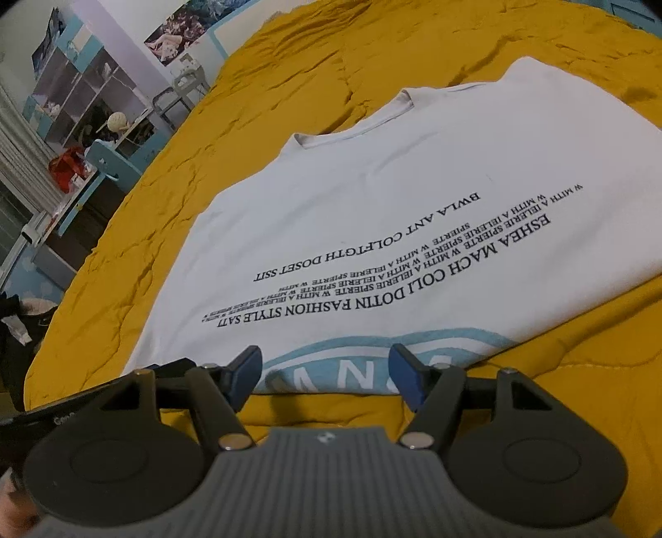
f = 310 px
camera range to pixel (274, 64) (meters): 1.13
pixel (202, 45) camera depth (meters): 1.47
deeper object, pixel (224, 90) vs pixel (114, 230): pixel (224, 90)
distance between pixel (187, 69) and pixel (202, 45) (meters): 0.21
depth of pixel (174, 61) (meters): 1.54
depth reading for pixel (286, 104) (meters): 0.58
